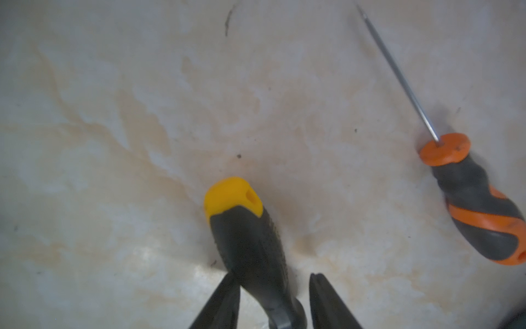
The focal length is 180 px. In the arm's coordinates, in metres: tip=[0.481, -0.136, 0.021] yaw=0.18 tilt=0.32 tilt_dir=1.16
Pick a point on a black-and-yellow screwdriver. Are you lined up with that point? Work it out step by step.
Black-and-yellow screwdriver: pixel (244, 228)
Where the gripper would land: (268, 277)
Offset right in the picture ~ -0.012 m
Offset up in the picture ~ 0.035 m
Picture right, in the arm's axes = (cos(yaw), sin(yaw)) = (cos(0.18), sin(0.18)) = (0.984, 0.179)
Picture up, in the arm's axes = (-sin(yaw), cos(yaw)) = (-0.179, 0.984)
Move = offset right * picture right + offset up * picture up = -0.012 * (0.984, 0.179) + 0.035 * (-0.179, 0.984) = (-0.018, 0.032) m
New position = tip + move = (0.481, -0.136) + (-0.018, 0.032) = (0.463, -0.104) m
Distance to move = sqrt((-0.018)**2 + 0.032**2) = 0.037 m
Lined up (within 0.02 m)? 0.037 >= 0.02, so no
